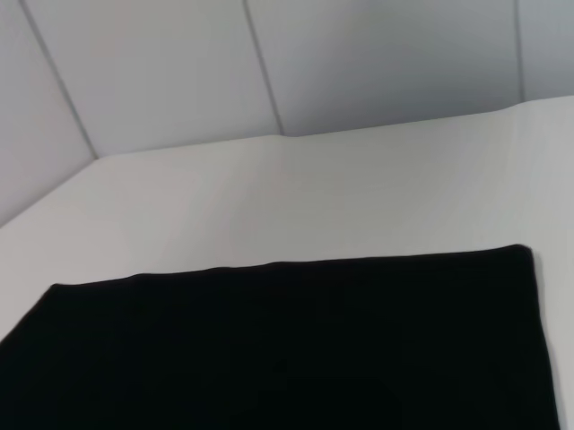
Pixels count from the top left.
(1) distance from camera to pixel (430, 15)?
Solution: about 77.8 centimeters
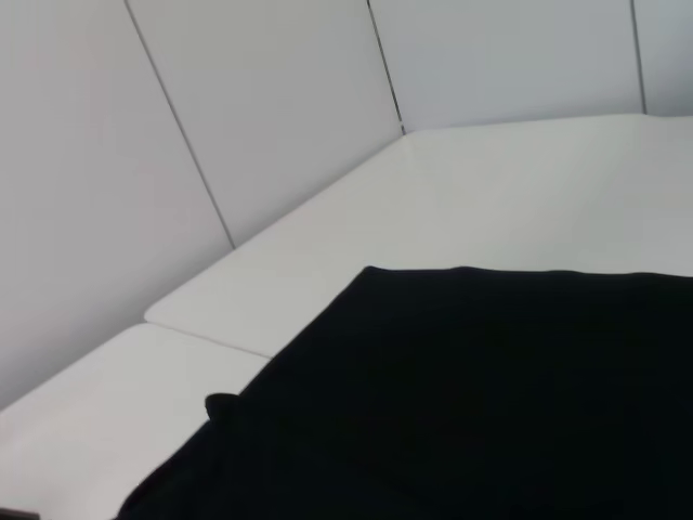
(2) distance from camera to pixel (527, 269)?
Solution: about 62.9 centimeters
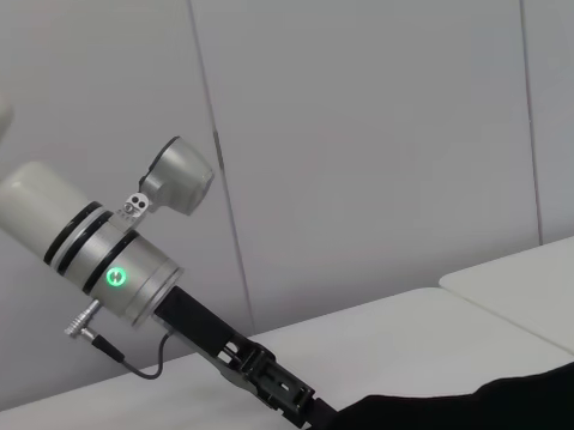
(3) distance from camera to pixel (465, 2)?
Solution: about 84.8 centimeters
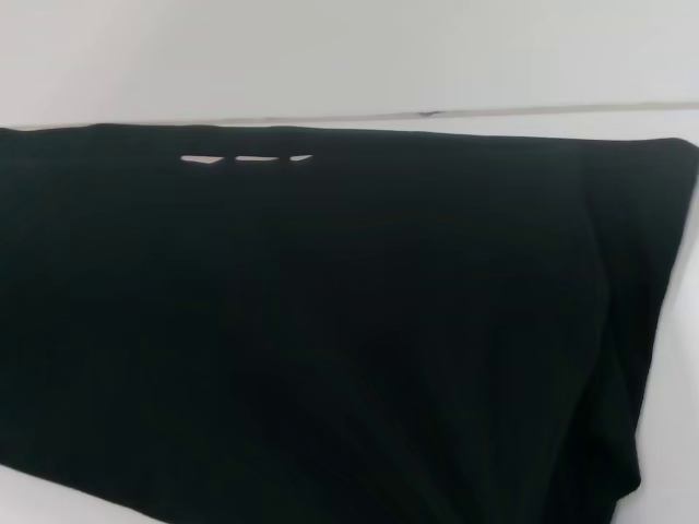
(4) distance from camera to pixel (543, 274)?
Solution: about 30.2 centimeters
